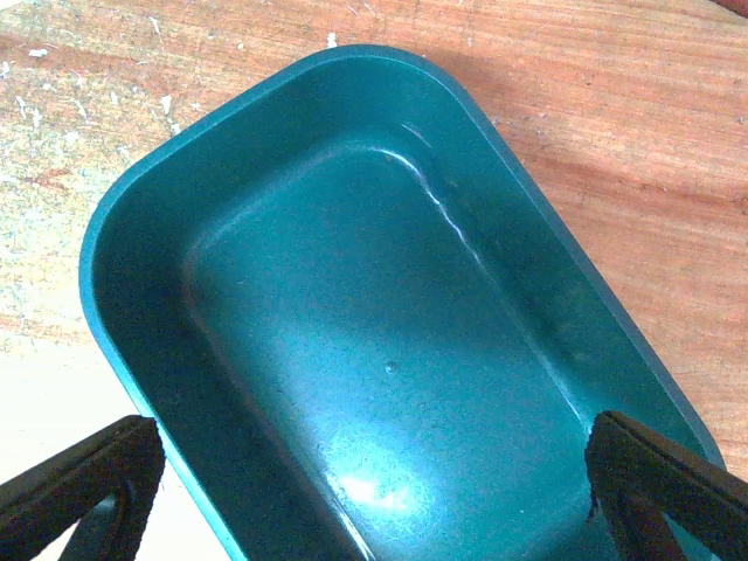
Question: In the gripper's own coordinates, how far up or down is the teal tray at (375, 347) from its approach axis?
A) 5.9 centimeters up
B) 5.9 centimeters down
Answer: B)

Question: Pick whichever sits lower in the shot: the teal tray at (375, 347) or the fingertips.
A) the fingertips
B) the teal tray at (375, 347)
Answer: A)

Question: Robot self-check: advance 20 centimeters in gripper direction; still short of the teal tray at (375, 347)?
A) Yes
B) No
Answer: B)

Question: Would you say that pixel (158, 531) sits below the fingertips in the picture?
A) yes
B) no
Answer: A)

